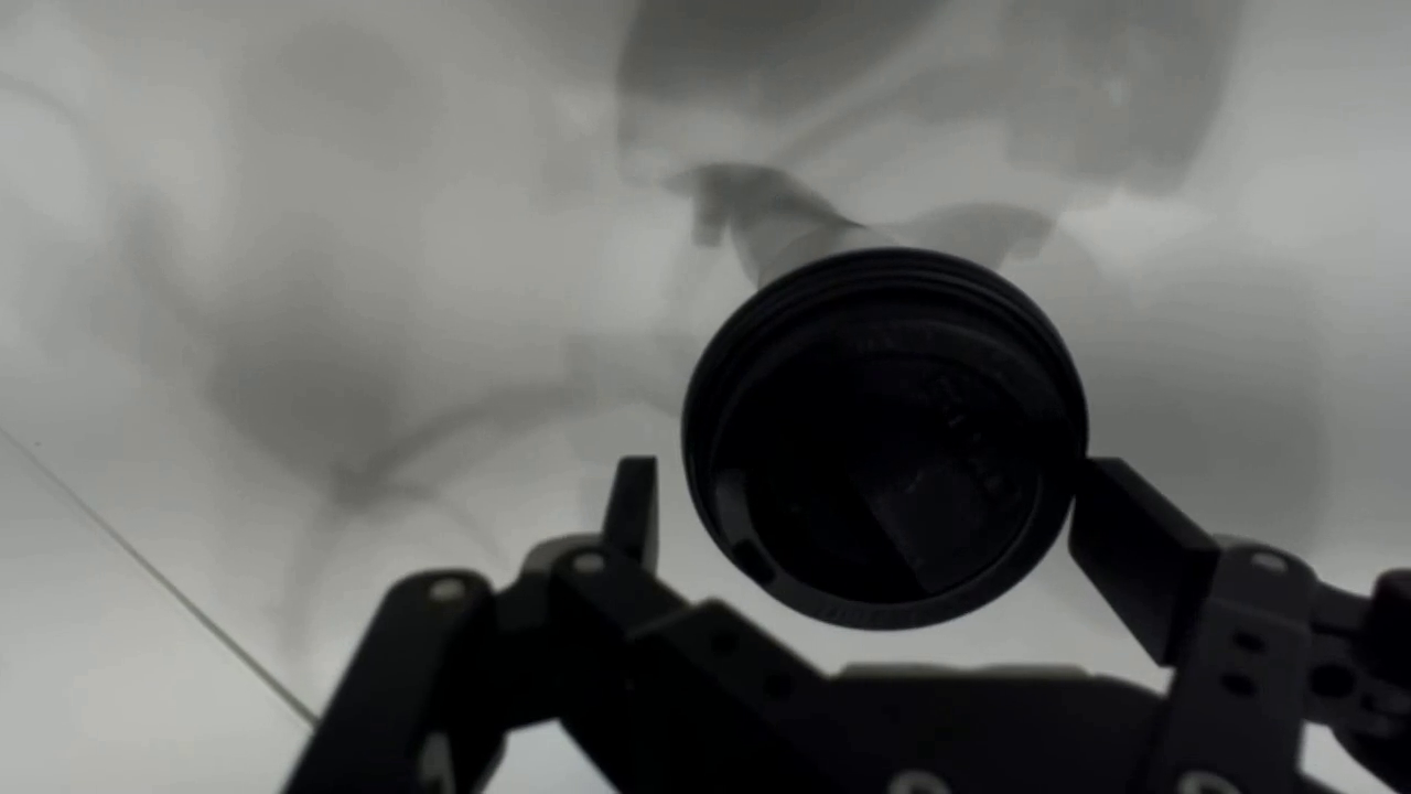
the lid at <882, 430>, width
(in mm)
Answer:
78 millimeters.
